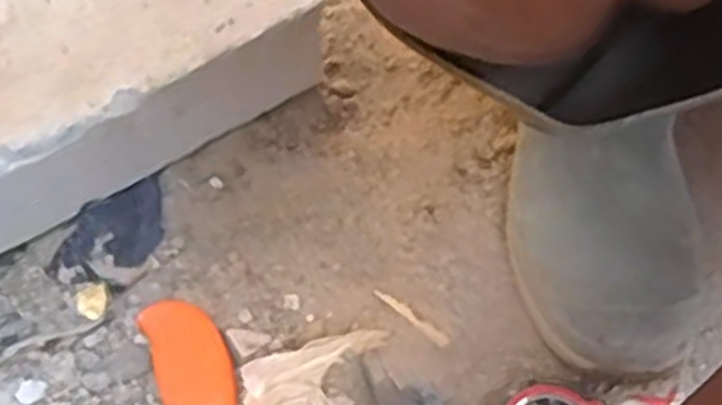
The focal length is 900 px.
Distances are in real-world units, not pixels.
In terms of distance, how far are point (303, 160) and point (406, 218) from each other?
8.6cm

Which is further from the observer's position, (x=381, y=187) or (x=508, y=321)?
(x=381, y=187)

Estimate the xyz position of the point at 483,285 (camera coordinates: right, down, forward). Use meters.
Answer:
(0.073, 0.049, 0.526)

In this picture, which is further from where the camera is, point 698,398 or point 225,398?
point 225,398

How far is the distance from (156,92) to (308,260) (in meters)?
0.132

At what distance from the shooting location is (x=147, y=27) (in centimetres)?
54.3

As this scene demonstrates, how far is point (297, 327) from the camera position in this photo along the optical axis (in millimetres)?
527

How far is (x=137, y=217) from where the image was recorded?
1.839ft

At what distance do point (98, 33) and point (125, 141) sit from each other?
0.066 metres

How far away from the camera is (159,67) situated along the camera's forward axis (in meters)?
0.528

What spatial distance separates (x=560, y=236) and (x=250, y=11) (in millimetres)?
226

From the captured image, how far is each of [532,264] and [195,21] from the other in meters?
0.245

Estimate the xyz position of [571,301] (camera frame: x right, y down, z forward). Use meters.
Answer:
(0.115, 0.054, 0.480)

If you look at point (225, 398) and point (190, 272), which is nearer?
point (225, 398)

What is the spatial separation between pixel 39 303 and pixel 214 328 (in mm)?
113

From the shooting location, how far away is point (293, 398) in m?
0.472

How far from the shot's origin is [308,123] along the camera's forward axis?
612 mm

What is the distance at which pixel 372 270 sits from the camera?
1.769 feet

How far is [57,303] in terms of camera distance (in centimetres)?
55.2

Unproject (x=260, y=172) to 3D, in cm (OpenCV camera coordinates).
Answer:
(-6.3, -1.9, 58.4)

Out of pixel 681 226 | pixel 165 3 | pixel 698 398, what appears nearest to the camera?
pixel 698 398

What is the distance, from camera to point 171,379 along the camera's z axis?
0.502 m

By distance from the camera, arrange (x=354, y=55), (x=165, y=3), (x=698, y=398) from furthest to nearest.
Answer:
(x=354, y=55)
(x=165, y=3)
(x=698, y=398)
